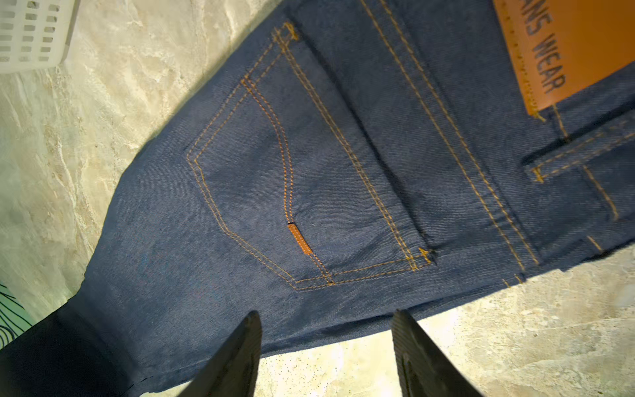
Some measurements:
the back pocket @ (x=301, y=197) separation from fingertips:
9 centimeters
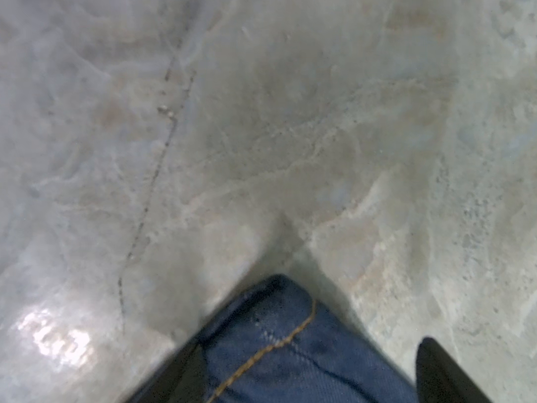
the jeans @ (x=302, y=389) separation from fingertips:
2 centimeters
